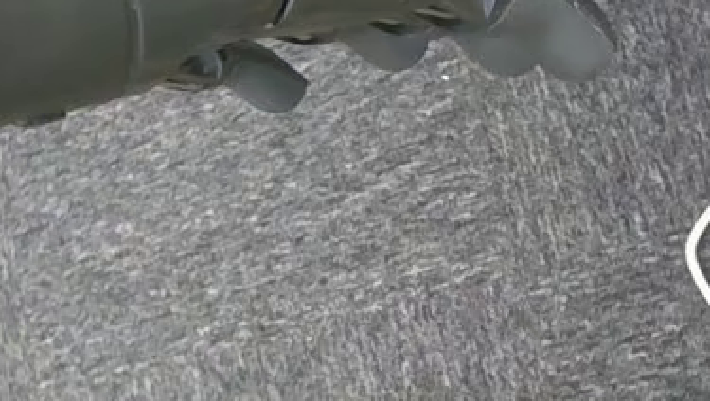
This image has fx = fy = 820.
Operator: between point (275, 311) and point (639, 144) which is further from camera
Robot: Point (275, 311)
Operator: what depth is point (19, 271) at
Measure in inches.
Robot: 32.9 in
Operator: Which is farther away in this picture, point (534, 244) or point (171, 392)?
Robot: Point (171, 392)
